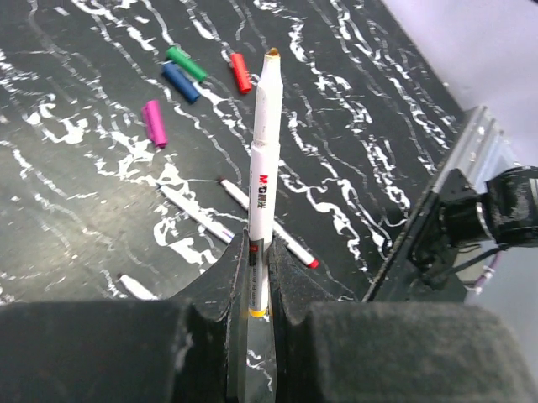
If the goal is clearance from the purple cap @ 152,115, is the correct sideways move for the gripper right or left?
Right
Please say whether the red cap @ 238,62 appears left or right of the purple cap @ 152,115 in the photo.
Right
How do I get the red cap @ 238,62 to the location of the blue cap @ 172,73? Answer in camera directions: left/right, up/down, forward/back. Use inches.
Left by 2.4 inches, then down by 1.0 inches, then back by 1.5 inches
